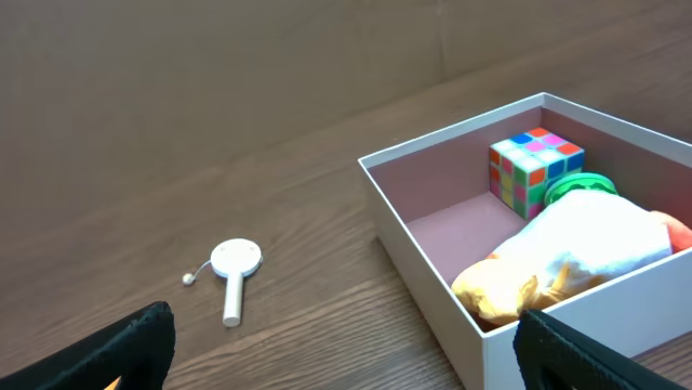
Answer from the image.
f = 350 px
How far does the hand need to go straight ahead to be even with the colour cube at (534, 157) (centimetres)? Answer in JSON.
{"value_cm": 22.0}
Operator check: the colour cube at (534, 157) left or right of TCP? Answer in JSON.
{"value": "right"}
